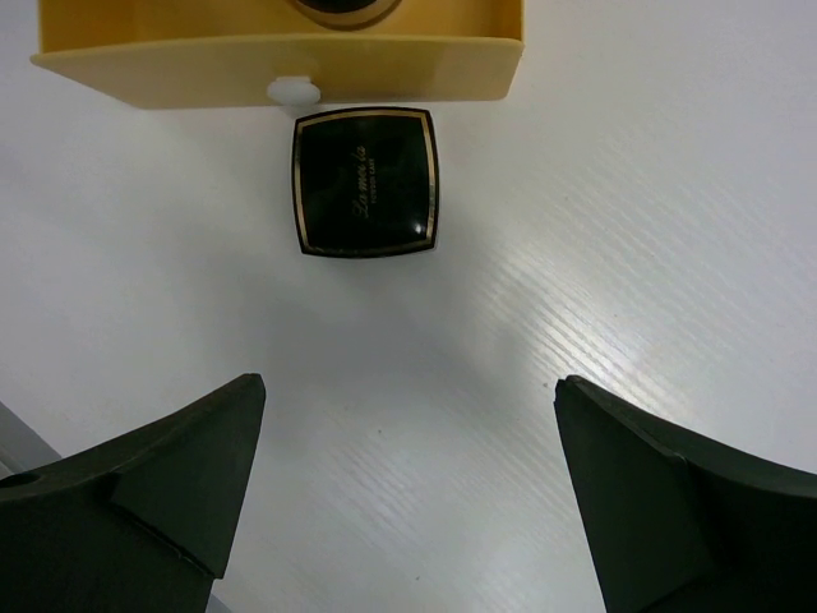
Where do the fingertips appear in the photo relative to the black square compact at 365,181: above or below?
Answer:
Below
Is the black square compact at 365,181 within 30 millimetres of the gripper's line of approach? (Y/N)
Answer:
Y
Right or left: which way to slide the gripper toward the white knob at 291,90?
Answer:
Left
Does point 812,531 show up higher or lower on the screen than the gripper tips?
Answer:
Lower
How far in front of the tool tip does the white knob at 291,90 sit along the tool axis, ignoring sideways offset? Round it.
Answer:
About 12 centimetres
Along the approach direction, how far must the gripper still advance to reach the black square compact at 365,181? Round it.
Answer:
About 11 centimetres
